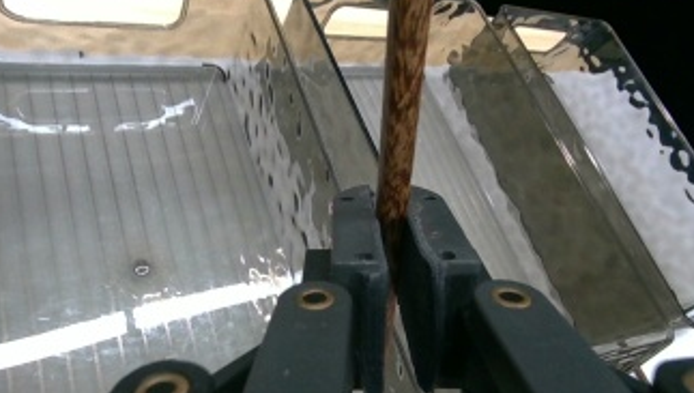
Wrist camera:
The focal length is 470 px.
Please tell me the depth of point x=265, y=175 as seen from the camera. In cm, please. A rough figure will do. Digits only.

27

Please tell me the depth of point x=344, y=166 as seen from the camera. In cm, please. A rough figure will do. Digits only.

24

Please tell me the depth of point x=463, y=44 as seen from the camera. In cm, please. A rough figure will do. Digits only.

39

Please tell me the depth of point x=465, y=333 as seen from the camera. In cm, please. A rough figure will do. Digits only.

8

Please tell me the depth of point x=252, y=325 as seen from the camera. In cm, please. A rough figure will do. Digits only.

24

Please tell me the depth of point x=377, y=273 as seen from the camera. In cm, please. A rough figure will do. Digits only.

8

